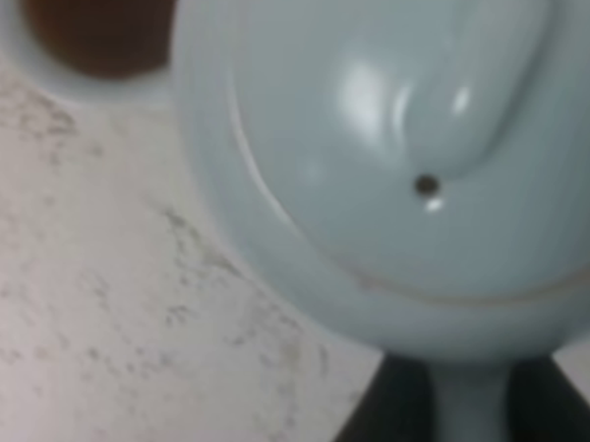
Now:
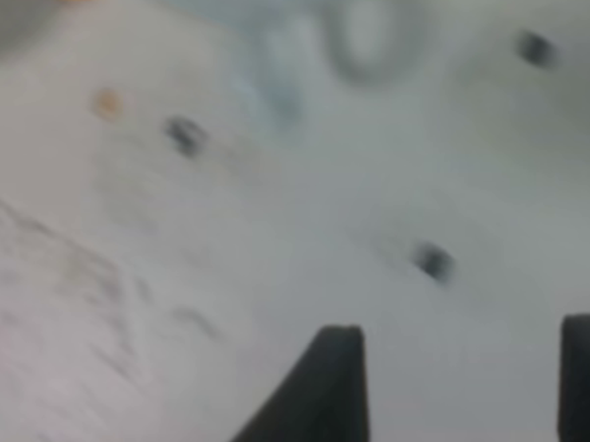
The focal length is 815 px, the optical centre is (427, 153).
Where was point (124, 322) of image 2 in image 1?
[289, 386]
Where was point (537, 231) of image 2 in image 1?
out of view
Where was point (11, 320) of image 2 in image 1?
[167, 359]
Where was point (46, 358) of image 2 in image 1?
[194, 408]
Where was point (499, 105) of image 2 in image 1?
out of view
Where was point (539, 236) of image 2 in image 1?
out of view
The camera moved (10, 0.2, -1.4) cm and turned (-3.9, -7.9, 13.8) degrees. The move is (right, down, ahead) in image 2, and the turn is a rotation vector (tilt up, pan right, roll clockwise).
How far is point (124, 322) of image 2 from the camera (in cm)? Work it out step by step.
Same point in image 1: (289, 386)
Lens distortion: small
Without the rotation = (289, 386) rotated by (3.9, 7.9, -13.8) degrees = (454, 338)
Disparity in x = 454 - 124 = 330 px
Pixels from centre = 454 - 427 = 27 px
Depth = (focal length · move right - pixels from centre · move ahead) / disparity = (815 · 10 - 27 · (-1.4)) / 330 = (8150 - (-37.8)) / 330 = 8187.8 / 330 = 24.8 cm
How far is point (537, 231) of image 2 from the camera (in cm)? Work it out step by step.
Same point in image 1: out of view, so can't triangulate
Depth ≈ 24.9 cm
